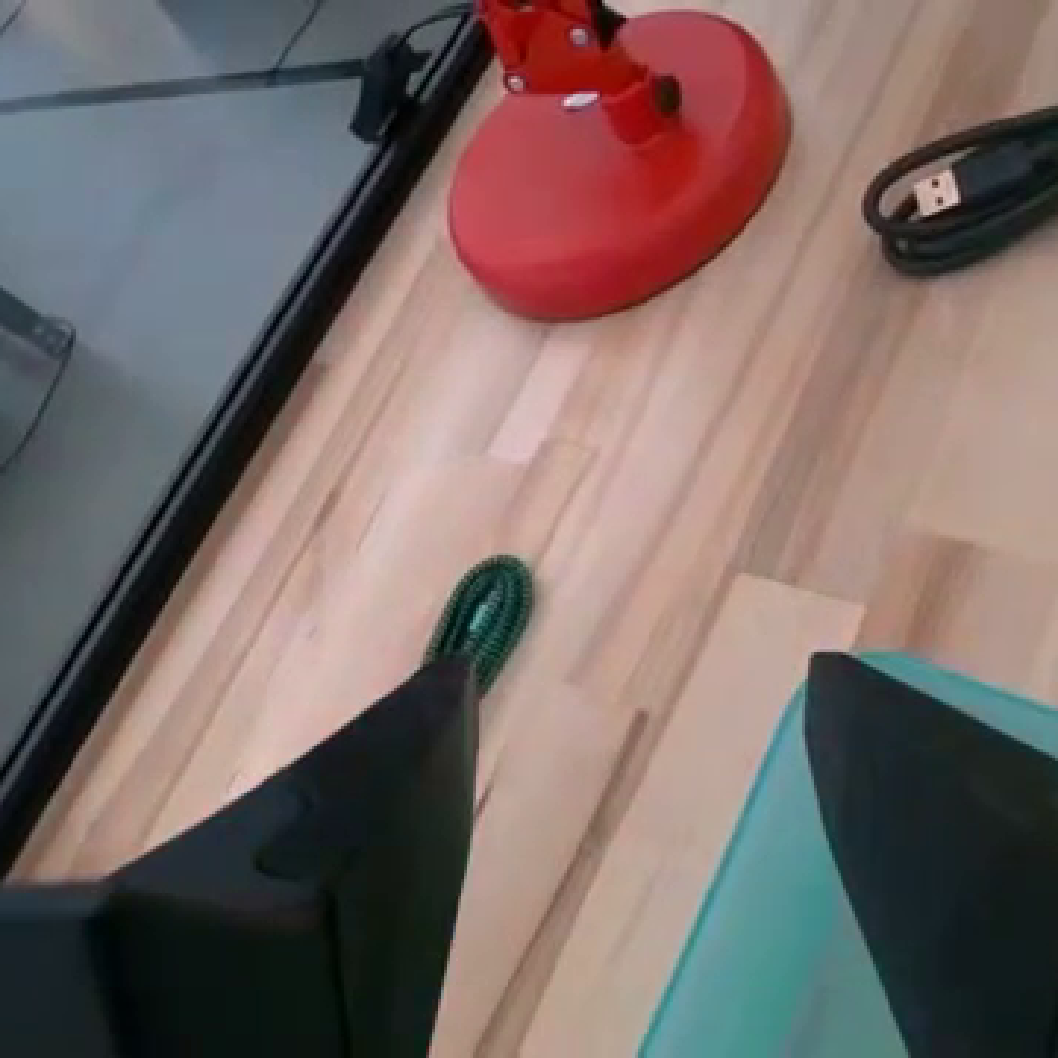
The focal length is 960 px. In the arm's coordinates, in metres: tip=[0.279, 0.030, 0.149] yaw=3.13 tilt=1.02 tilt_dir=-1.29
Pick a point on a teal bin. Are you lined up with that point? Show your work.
Teal bin: at (774, 994)
Spot straight below the gripper: (893, 957)
Error right in the image: about -0.030 m
Error up in the image: about -0.006 m
Image right, in the arm's axes = (cos(yaw), sin(yaw)) = (cos(3.13), sin(3.13)) = (-1.000, 0.012)
Image up, in the arm's axes = (-sin(yaw), cos(yaw)) = (-0.012, -1.000)
Move = error right * image right + error up * image up = -0.030 * (-1.000, 0.012) + (-0.006) * (-0.012, -1.000) = (0.030, 0.006) m
Goal = tip + move = (0.279, 0.030) + (0.030, 0.006) = (0.309, 0.036) m
Length of the move = sqrt(0.030^2 + 0.006^2) = 0.031 m
Lined up (within 0.02 m)? 0.031 >= 0.02, so no
